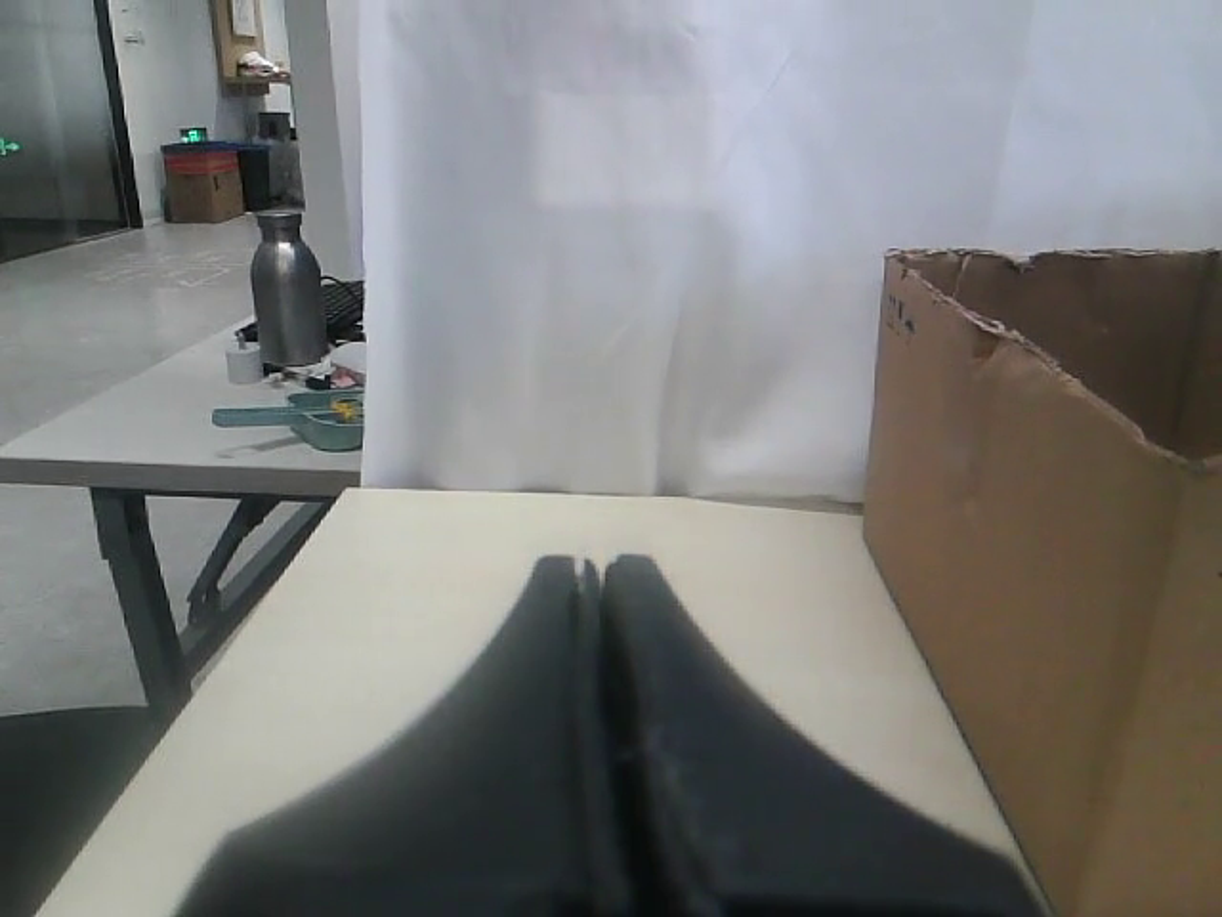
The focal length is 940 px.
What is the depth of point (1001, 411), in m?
0.41
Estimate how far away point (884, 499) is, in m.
0.59
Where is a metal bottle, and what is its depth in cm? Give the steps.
Position in the image: (287, 276)
Opposite edges: (279, 210), (294, 366)
Size in the image = √((294 - 279)² + (366 - 210)²) = 157 px
Actual size ≈ 15.0 cm
Distance from the camera = focal length × actual size / size in the image = 940 × 15.0 / 157 = 89.8 cm
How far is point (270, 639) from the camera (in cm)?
52.8
